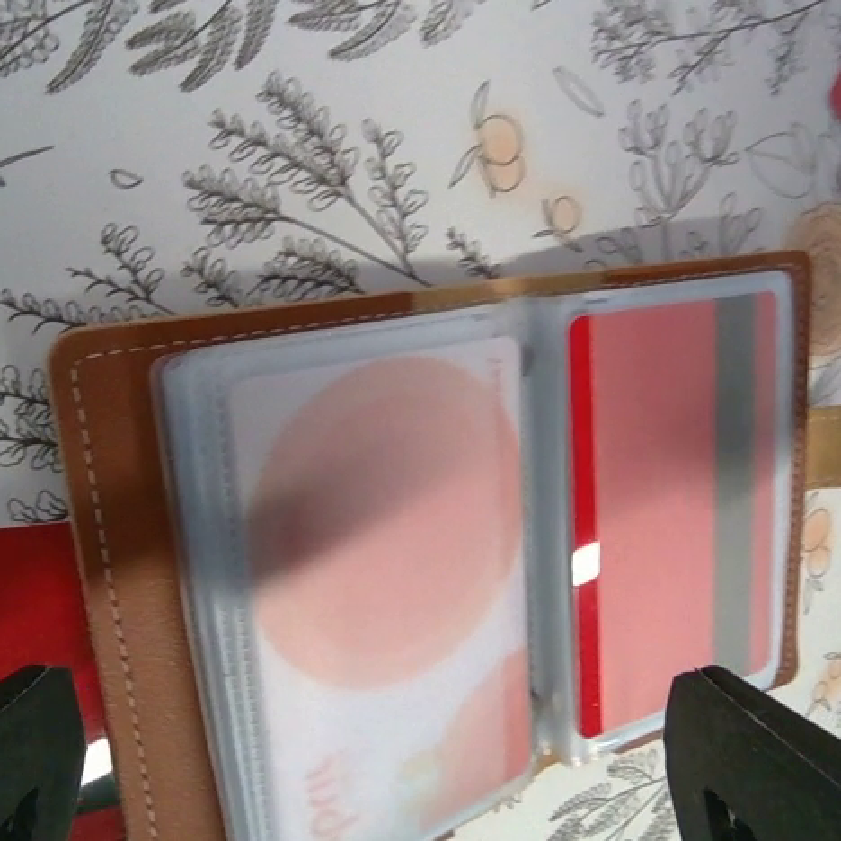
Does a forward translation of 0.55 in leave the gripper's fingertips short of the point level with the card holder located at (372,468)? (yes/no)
Yes
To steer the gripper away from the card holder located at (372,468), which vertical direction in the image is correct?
down
